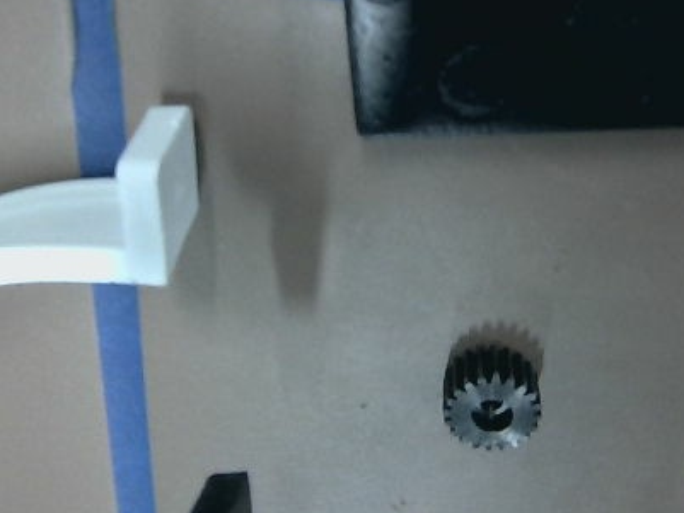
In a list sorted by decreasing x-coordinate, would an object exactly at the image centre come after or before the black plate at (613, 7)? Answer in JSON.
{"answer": "after"}
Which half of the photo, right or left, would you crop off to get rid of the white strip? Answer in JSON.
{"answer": "left"}
